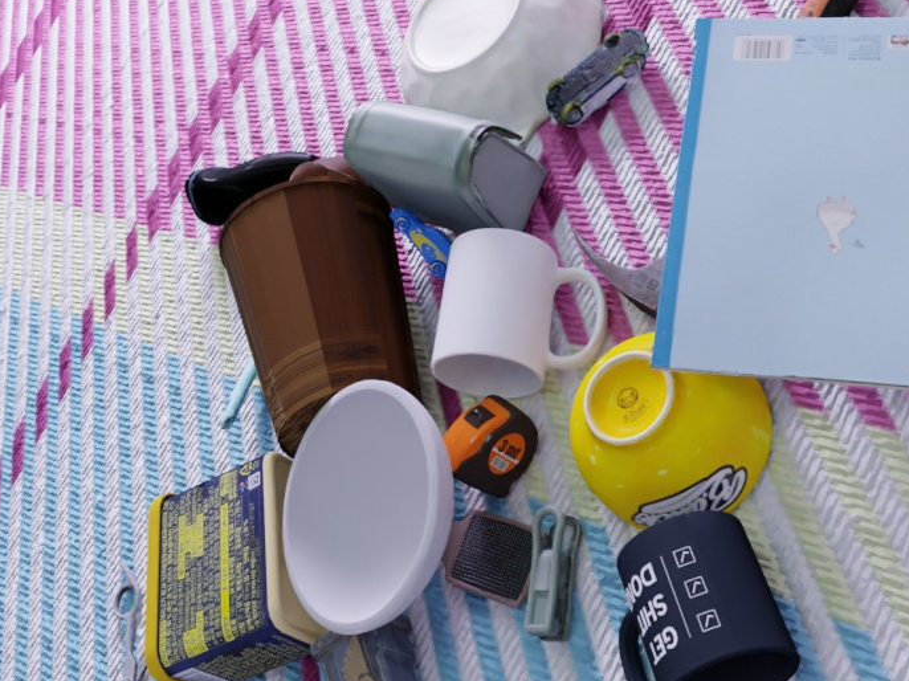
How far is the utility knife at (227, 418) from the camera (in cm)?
90.6
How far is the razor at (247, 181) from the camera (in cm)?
105.8
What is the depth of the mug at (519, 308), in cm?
80.2
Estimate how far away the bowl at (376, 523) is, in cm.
74.1
